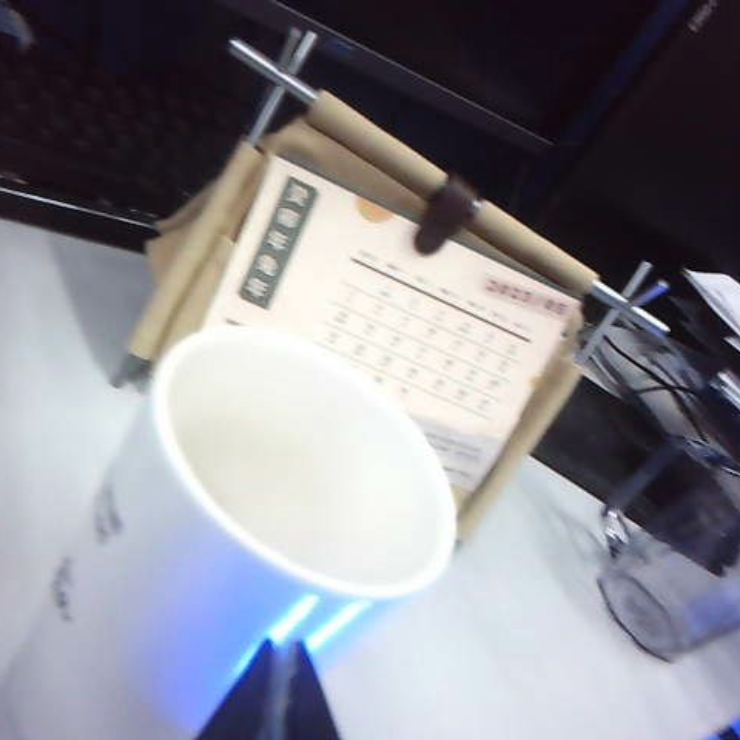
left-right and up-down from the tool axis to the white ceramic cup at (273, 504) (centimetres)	1.7 to the left and 6.7 down
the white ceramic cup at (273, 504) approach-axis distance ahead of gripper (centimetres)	11.1
